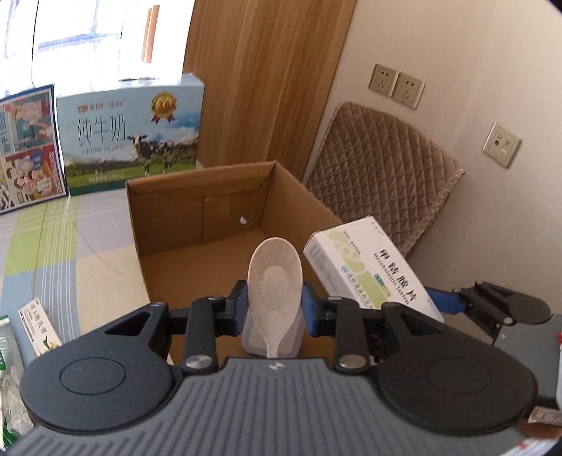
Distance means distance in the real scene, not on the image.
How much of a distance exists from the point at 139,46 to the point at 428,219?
43.21 inches

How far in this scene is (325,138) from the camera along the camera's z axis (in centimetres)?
78.2

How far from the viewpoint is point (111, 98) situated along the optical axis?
336 millimetres

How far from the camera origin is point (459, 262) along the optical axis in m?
0.586

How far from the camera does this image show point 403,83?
1.935 feet

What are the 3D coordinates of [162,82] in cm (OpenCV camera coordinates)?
(-19.9, -24.5, 38.1)

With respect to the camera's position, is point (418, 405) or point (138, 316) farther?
point (138, 316)

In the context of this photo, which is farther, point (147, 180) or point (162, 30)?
point (162, 30)

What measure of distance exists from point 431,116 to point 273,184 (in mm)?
502

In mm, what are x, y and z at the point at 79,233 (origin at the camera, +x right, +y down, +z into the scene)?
(-323, 17, 343)

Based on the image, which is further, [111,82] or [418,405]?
[111,82]

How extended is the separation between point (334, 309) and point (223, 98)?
2.047 feet

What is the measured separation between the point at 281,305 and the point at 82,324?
270mm

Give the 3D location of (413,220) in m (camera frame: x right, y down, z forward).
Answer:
(0.348, -0.006, 0.600)

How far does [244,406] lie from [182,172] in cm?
29.6

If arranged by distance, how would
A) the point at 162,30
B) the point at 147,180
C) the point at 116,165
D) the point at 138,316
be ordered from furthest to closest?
the point at 162,30, the point at 116,165, the point at 147,180, the point at 138,316

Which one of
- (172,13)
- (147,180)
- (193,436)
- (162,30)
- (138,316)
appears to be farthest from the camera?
(162,30)

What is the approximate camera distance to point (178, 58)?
486 millimetres

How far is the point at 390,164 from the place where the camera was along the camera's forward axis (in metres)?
0.638

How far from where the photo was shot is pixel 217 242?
0.405 metres

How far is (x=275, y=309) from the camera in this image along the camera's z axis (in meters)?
0.149

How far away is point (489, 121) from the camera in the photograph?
17.30 inches

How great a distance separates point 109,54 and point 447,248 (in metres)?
1.980
